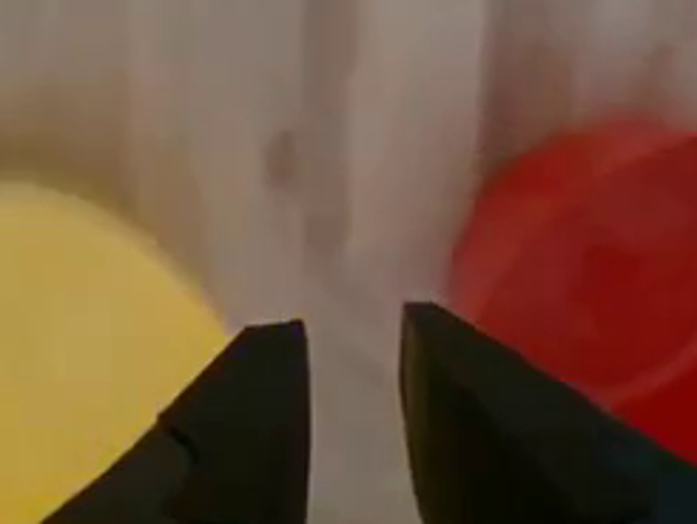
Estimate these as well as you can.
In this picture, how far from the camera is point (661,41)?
251 mm
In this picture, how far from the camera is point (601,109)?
257 mm
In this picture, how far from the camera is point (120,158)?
231 mm
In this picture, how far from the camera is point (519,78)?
246 mm
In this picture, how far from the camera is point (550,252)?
274 mm
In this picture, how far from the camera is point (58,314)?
213 mm
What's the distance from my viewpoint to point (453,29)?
236 mm
